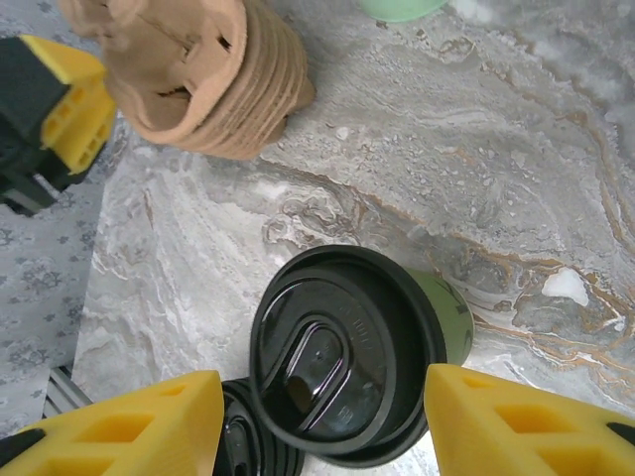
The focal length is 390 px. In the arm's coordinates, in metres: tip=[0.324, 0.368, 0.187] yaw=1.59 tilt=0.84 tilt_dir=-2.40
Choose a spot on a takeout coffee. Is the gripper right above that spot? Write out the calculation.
Takeout coffee: at (347, 347)
Spot straight below the gripper: (406, 358)
Error right in the image ≈ -0.022 m
Error up in the image ≈ 0.002 m
Image right, in the arm's axes = (cos(yaw), sin(yaw)) = (cos(1.59), sin(1.59)) = (-0.019, 1.000)
Image up, in the arm's axes = (-sin(yaw), cos(yaw)) = (-1.000, -0.019)
Move = error right × image right + error up × image up = -0.022 × (-0.019, 1.000) + 0.002 × (-1.000, -0.019) = (-0.002, -0.022) m
Target = tip + move = (0.324, 0.368) + (-0.002, -0.022) = (0.322, 0.346) m
Length of the move = √((-0.002)² + (-0.022)²) = 0.022 m
Lined up (within 0.02 m)? 0.022 ≥ 0.02, so no
